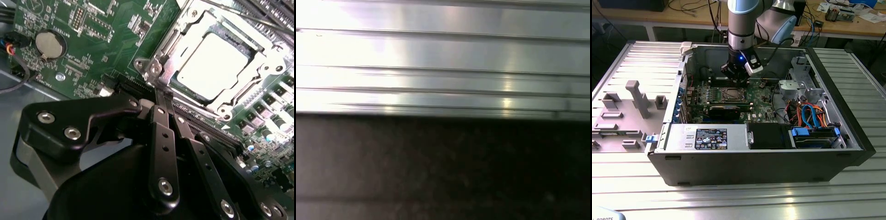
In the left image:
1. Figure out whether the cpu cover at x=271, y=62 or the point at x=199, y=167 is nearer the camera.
point at x=199, y=167
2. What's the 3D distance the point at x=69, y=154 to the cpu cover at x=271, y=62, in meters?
0.149
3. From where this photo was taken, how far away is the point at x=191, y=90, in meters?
0.152
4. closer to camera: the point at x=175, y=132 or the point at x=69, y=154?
point at x=69, y=154
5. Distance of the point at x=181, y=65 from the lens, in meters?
0.137
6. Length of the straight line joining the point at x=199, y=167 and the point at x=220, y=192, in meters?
0.013
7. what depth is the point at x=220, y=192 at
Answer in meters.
0.069
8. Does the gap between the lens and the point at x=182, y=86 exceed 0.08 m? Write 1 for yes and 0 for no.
1
